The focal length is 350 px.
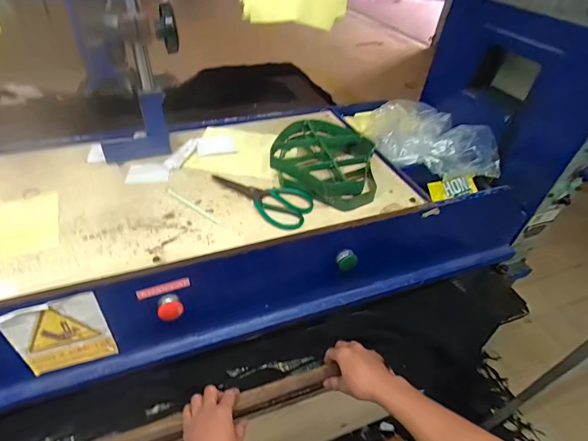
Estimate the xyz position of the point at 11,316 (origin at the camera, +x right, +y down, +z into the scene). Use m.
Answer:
(-0.387, 0.130, 0.459)

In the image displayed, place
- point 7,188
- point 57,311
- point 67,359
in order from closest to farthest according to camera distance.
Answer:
point 57,311, point 67,359, point 7,188

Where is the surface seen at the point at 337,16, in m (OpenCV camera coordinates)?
(0.095, -0.456, 0.799)

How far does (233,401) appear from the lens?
596mm

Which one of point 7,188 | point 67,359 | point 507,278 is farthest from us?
point 507,278

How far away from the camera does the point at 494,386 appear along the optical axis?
5.677ft

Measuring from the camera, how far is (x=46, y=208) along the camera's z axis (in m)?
0.609

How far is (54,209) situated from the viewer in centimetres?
61.0

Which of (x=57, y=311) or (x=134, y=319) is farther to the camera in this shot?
(x=134, y=319)

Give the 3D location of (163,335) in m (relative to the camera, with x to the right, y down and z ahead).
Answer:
(-0.238, 0.209, 0.627)

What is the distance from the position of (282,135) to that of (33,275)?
1.727ft

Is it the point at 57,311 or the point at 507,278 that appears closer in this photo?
the point at 57,311

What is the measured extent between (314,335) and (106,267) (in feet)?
1.425

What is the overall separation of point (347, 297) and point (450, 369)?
124.8 centimetres

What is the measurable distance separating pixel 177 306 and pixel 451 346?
1.599 meters

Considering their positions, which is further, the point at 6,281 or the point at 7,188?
the point at 7,188

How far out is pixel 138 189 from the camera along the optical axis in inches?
26.41

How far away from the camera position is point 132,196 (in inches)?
25.72

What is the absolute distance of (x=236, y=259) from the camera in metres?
0.678

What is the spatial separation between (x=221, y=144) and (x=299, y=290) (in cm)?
37.5

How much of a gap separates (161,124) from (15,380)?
520 millimetres

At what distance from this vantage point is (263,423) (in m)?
1.448

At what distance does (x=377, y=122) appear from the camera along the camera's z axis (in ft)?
2.892
